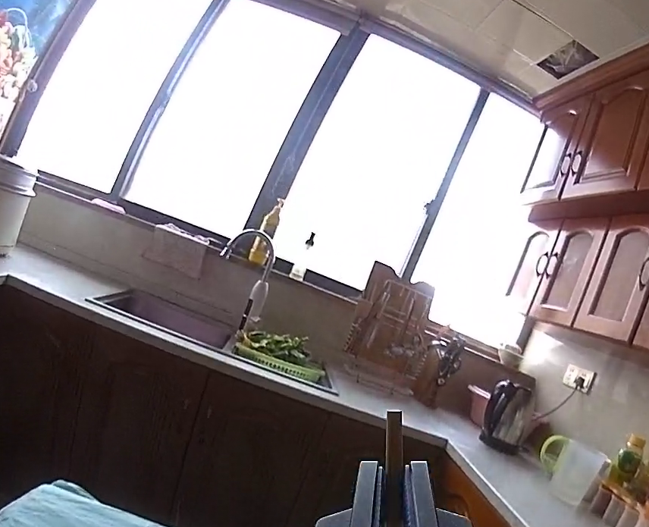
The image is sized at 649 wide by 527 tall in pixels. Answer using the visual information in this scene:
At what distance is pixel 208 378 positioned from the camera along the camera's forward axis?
3.975 ft

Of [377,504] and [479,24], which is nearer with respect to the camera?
[377,504]

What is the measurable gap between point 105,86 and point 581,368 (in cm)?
241.0

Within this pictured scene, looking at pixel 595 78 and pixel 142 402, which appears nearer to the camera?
pixel 142 402

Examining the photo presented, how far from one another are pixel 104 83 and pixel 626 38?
7.017ft

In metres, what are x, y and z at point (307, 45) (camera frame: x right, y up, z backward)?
(-0.109, 1.021, -2.008)

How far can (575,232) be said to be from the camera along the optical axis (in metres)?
1.546

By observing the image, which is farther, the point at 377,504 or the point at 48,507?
the point at 48,507

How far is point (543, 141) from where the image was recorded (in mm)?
1868

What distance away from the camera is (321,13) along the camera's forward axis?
1.972m

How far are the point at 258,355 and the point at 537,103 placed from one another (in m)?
1.695

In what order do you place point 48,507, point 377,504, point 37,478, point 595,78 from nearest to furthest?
point 377,504
point 48,507
point 37,478
point 595,78

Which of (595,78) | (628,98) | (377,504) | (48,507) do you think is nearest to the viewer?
(377,504)

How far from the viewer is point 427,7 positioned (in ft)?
5.697

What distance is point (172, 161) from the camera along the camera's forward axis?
77.16 inches

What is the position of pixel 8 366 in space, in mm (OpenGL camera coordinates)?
(-966, -246, -1152)

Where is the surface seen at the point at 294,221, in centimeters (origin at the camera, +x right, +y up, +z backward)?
(-12.6, 17.9, -195.4)

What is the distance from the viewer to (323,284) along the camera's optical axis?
1.948 metres

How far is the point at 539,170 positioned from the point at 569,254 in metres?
0.436

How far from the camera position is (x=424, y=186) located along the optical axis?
2058 mm

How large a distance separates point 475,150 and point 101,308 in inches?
67.25

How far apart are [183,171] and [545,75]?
63.82 inches

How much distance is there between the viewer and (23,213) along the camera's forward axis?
135.1cm
